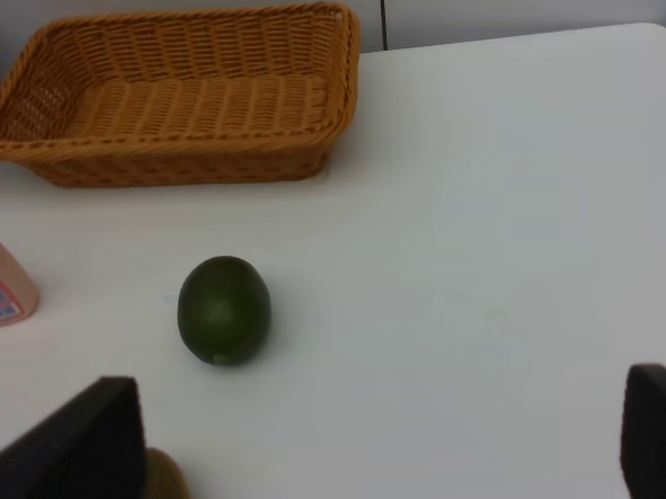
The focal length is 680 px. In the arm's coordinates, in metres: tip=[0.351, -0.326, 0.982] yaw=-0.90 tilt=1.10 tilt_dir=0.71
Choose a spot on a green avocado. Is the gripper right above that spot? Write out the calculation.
Green avocado: pixel (224, 310)
Going straight down, the gripper lands: below the image
Gap right in the image ≈ -0.102 m
Gap up in the image ≈ 0.175 m
Image right, in the arm's axes = (cos(yaw), sin(yaw)) = (cos(-0.90), sin(-0.90)) = (0.622, -0.783)
Image up, in the arm's axes = (-sin(yaw), cos(yaw)) = (0.783, 0.622)
Move = gap right × image right + gap up × image up = -0.102 × (0.622, -0.783) + 0.175 × (0.783, 0.622) = (0.074, 0.189) m
Goal = tip + move = (0.351, -0.326) + (0.074, 0.189) = (0.425, -0.137) m
Distance to move = √(0.074² + 0.189²) = 0.203 m
Lined up (within 0.02 m)? 0.203 ≥ 0.02, so no
